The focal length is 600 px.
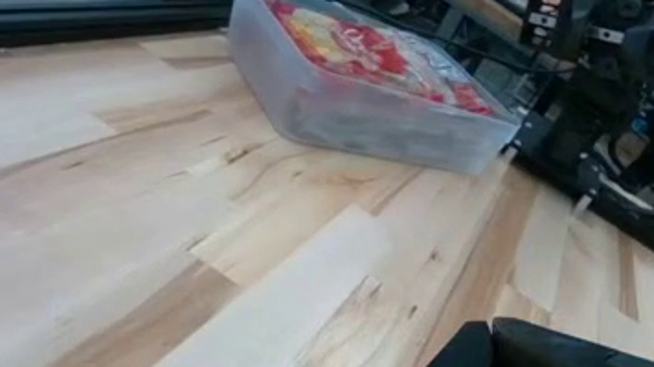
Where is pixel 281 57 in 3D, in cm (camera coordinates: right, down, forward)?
(-3.4, -10.4, 52.2)

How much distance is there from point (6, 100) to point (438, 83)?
1.226 feet

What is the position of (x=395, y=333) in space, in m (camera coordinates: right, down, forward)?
(0.042, 0.092, 0.357)

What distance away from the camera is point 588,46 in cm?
59.1

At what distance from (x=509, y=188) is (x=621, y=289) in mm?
172

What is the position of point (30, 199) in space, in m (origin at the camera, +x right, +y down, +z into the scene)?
(-0.147, 0.009, 0.330)

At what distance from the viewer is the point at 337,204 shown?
1.524 ft

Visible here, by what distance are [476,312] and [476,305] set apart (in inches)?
0.45

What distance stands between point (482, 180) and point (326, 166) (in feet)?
0.731

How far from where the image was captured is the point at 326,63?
52.4cm

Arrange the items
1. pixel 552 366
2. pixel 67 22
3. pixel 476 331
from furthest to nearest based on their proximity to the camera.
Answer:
pixel 67 22, pixel 476 331, pixel 552 366

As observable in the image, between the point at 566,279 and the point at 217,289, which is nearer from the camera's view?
the point at 217,289

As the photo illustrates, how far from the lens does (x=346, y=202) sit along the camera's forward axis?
47.5cm

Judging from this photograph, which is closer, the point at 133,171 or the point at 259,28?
the point at 133,171

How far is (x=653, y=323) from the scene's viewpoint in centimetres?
53.9

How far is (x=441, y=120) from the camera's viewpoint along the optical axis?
22.50 inches

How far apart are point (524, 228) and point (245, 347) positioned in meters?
0.388

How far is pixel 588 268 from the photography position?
0.582m

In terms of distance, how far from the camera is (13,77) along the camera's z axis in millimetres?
426

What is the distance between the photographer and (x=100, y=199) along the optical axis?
352mm

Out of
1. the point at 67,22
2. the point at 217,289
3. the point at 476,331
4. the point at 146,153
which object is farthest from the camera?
the point at 67,22

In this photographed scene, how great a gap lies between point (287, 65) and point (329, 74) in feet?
0.139

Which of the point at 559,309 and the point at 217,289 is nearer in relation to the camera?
the point at 217,289
